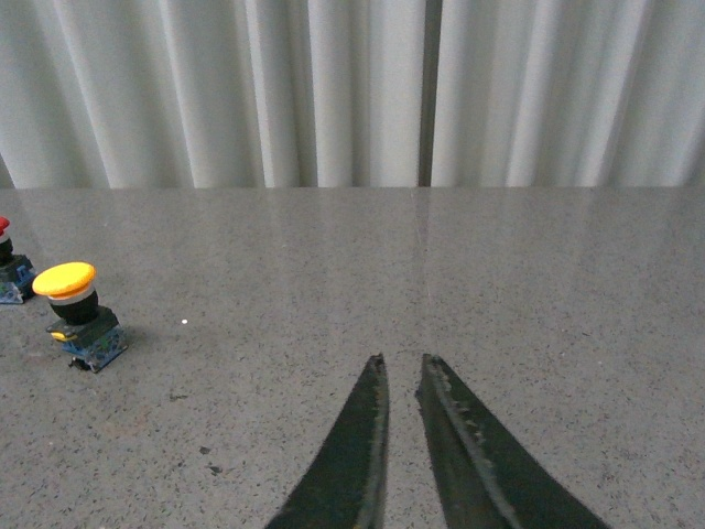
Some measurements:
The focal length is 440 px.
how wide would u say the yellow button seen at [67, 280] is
3.7 centimetres
